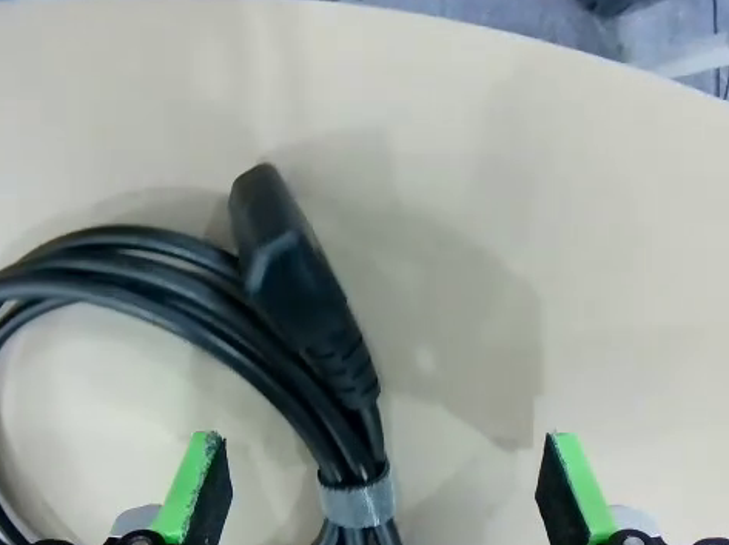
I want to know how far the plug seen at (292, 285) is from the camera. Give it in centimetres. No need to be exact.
11 centimetres
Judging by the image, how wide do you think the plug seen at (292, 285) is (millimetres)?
17 millimetres
